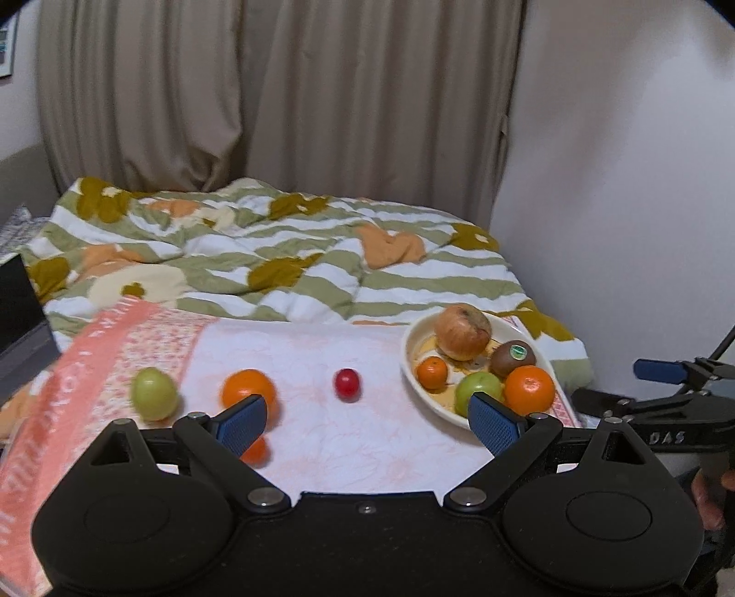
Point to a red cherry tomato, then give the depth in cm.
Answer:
(347, 383), 36.1 cm

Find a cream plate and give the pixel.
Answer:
(413, 381)

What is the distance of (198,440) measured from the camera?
0.083m

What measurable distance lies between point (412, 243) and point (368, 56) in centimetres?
80.9

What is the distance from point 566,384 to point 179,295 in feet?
2.890

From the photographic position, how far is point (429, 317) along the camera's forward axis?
1.457ft

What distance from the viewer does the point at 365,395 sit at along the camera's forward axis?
37.7cm

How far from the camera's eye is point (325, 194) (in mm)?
1471

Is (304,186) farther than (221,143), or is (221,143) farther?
(304,186)

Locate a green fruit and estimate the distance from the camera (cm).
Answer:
[153, 393], 28.7 cm

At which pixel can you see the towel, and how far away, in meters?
(299,358), 0.406 meters

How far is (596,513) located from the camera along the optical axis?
0.048 meters

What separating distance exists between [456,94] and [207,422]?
1526mm

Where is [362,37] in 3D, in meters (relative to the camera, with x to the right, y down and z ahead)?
(-0.023, -1.102, 1.004)

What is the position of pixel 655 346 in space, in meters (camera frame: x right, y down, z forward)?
(0.676, 0.063, 0.597)

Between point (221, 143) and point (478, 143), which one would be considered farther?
point (478, 143)

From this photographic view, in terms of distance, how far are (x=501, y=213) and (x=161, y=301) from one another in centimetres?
128.4

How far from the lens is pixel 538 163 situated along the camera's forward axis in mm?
1036

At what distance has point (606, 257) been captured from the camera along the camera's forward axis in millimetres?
768

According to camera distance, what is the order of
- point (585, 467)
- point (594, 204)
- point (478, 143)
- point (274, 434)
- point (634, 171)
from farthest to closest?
1. point (478, 143)
2. point (594, 204)
3. point (634, 171)
4. point (274, 434)
5. point (585, 467)

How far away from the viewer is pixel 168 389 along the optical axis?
0.299 meters

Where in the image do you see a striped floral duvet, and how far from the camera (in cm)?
(275,256), 93.1 cm
